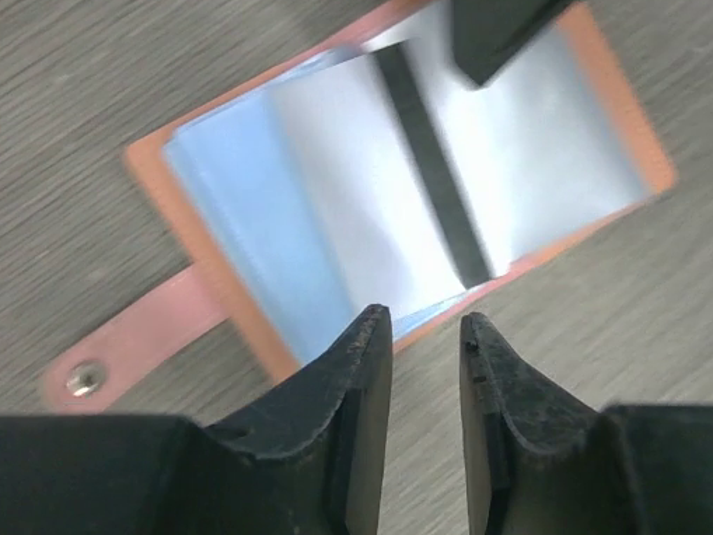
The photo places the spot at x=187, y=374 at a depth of 21.2 centimeters.
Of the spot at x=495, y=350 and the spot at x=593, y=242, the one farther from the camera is the spot at x=593, y=242.
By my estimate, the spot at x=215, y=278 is 21.0 centimeters from the camera.
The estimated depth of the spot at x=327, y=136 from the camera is 20.2 centimeters.
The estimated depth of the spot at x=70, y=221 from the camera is 20.5 centimeters.
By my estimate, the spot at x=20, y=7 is 19.9 centimeters from the camera.
